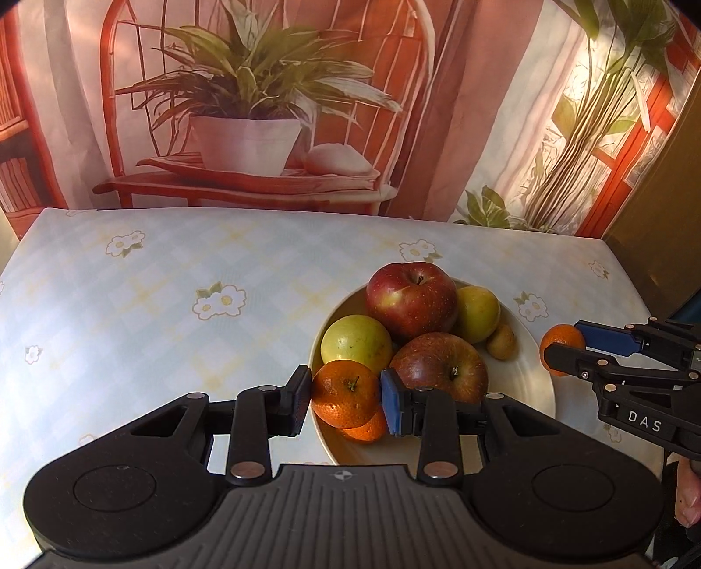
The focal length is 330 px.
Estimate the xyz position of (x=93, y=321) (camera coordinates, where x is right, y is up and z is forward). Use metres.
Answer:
(-0.220, -0.023, 0.226)

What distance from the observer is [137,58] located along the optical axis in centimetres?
24.7

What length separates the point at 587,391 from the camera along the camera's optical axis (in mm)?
255

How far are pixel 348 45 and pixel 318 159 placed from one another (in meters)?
0.16

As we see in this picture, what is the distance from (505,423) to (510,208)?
0.53 meters

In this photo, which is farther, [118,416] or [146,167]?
[146,167]

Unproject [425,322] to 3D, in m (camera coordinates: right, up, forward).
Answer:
(0.054, -0.018, 0.214)

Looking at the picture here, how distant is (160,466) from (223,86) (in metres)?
0.39

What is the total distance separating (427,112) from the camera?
1.182 feet

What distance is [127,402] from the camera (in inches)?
7.68

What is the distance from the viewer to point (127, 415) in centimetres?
18.9

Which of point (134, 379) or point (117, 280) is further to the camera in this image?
point (117, 280)

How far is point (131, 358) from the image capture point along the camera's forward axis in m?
0.22

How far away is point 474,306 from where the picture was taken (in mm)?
240

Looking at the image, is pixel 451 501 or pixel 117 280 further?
pixel 117 280

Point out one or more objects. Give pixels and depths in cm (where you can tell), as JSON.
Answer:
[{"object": "potted plant", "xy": [246, 140], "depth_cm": 36.6}, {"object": "table", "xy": [154, 307], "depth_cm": 24.7}, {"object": "mandarin", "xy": [367, 431]}, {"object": "small brown fruit", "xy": [502, 342], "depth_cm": 24.7}, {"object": "cream plate", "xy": [541, 394], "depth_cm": 22.7}]

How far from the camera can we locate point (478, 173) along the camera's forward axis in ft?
1.48

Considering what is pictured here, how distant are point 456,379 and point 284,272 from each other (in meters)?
0.18
